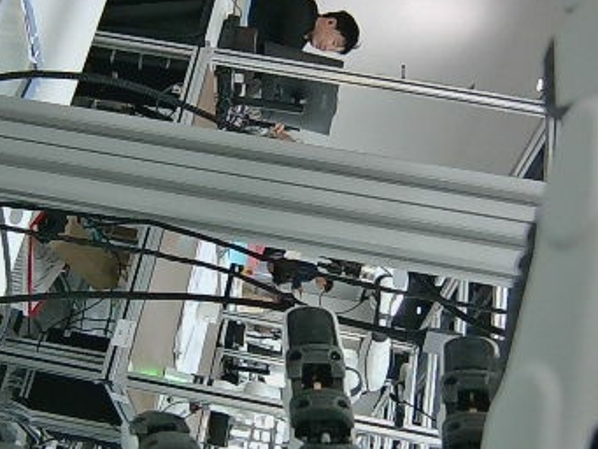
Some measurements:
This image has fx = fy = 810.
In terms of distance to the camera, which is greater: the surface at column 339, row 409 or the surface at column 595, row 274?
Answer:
The surface at column 339, row 409
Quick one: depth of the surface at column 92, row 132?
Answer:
500 millimetres
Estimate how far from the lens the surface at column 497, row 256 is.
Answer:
482 millimetres
